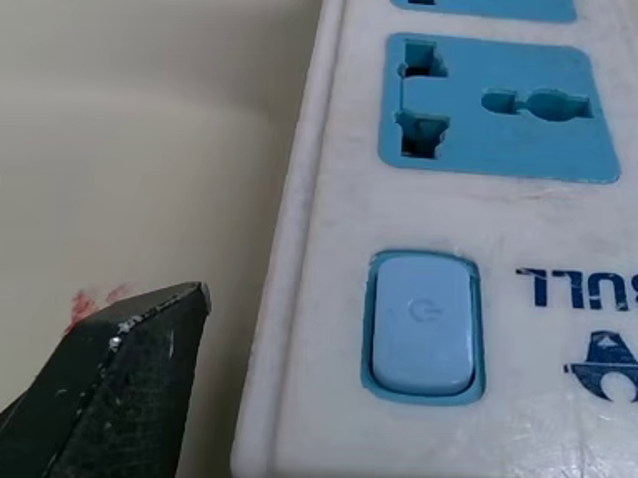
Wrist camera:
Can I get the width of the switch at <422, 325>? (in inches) 0.5 inches
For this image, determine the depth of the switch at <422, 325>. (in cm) 7.1 centimeters
